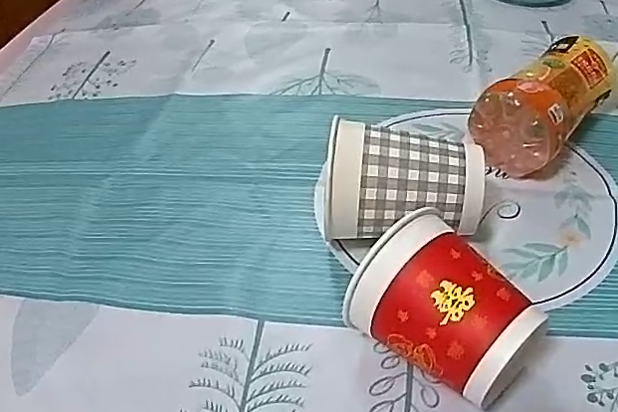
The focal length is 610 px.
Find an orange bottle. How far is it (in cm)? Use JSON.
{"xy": [542, 104], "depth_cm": 37.1}
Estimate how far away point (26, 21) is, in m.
1.470
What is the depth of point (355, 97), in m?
0.477
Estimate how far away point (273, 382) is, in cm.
29.7
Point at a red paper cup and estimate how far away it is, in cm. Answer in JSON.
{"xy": [448, 314], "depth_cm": 26.1}
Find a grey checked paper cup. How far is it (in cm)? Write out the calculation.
Location: (402, 180)
Opposite edges: (322, 178), (485, 187)
Size in pixels = √((485 − 322)² + (187 − 178)²) = 163 px
Physical size ≈ 8.8 cm
Distance = focal length × physical size / size in pixels = 610 × 8.8 / 163 = 32.9 cm
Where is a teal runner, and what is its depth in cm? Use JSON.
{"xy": [105, 201], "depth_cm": 38.9}
